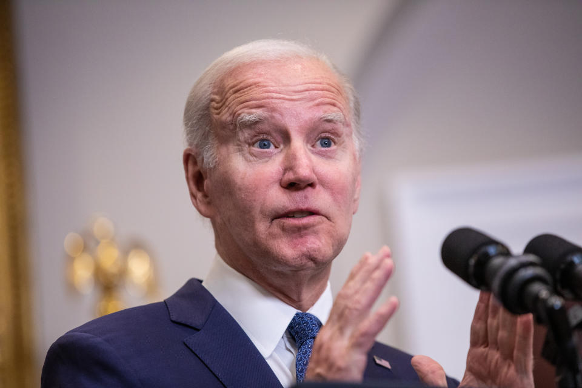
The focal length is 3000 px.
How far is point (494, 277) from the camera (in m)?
2.549
